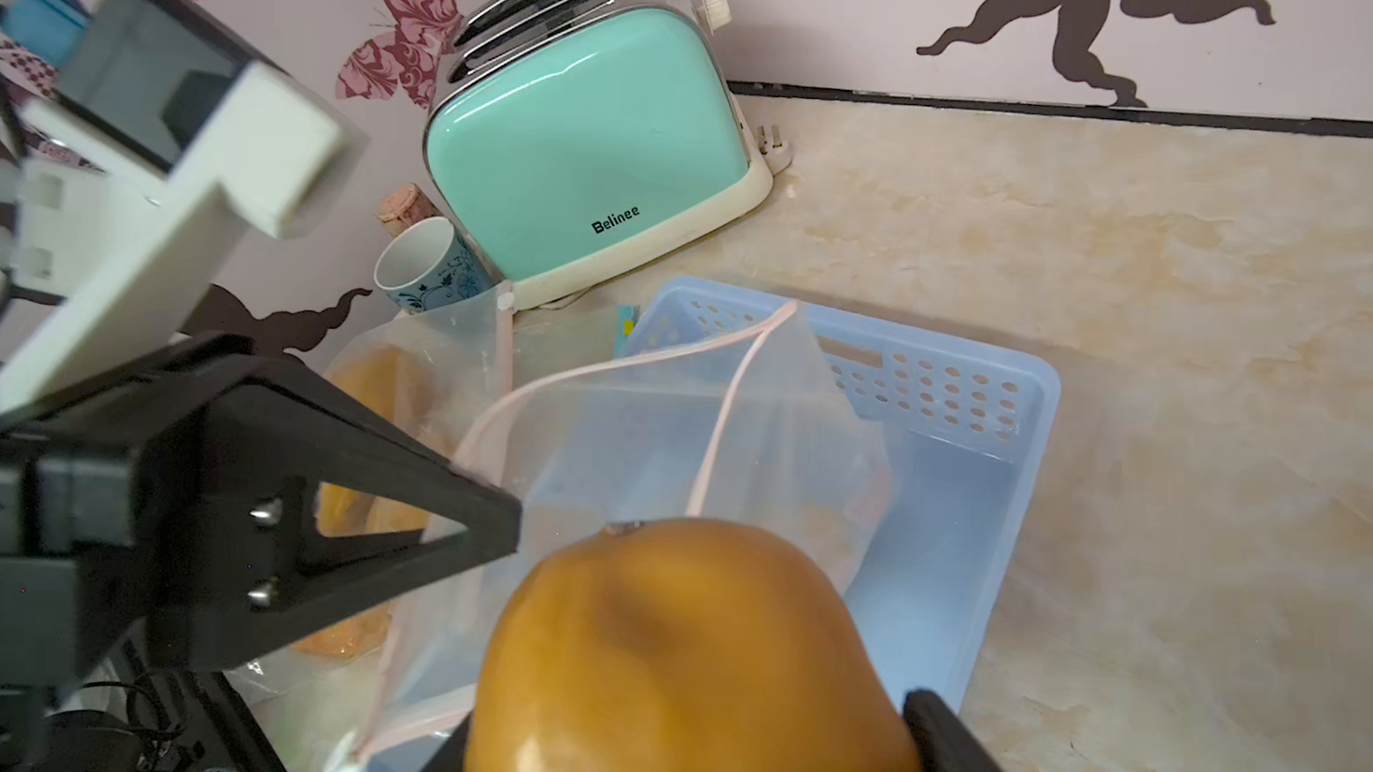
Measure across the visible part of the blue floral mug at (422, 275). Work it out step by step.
True span ≈ 7.4 cm
Edges: (391, 298), (467, 244)
Apparent span = √((467 - 391)² + (298 - 244)²) = 93 px
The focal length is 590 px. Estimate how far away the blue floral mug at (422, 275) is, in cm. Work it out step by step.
Depth = focal length · true span / apparent span = 590 · 7.4 / 93 = 46.9 cm
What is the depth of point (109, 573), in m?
0.13
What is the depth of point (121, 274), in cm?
12.8
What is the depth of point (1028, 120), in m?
0.50
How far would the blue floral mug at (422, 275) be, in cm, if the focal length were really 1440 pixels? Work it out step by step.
Depth = focal length · true span / apparent span = 1440 · 7.4 / 93 = 114.6 cm
